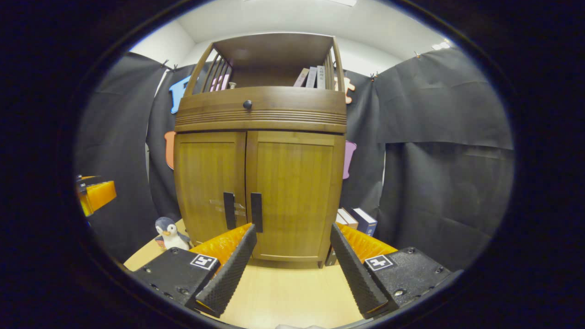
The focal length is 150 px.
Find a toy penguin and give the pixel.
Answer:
(167, 231)

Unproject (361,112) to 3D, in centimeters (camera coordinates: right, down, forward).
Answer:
(54.9, -47.9, 101.3)

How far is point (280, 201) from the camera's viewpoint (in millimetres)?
414

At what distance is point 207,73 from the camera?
466mm

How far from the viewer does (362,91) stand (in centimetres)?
101.4

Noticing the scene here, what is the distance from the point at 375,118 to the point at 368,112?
0.289ft

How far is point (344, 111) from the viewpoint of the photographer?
39.3 centimetres

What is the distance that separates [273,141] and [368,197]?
1012mm

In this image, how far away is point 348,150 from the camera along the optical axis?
101.1 centimetres

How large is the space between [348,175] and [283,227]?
2.507ft

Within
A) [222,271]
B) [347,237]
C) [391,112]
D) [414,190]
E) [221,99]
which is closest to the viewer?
[222,271]

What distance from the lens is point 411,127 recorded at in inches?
26.18

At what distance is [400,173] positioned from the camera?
80.8cm

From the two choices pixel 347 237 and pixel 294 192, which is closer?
pixel 347 237

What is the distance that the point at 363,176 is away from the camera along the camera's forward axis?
1.04 metres

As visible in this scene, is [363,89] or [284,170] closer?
[284,170]

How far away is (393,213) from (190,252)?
1139 millimetres

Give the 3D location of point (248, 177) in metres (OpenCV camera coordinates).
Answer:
(-0.127, 0.043, 0.405)
